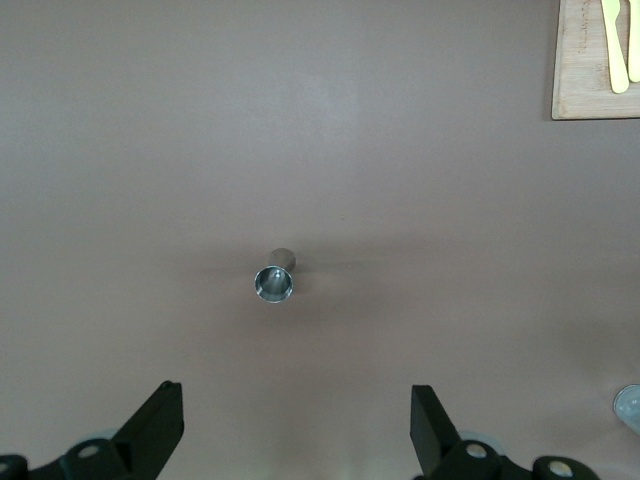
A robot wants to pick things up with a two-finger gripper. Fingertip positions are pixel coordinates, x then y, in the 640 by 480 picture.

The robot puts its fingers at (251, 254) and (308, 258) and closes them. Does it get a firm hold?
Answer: No

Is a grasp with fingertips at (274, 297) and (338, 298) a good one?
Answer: No

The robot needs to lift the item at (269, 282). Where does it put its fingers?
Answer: [[250, 270], [300, 286]]

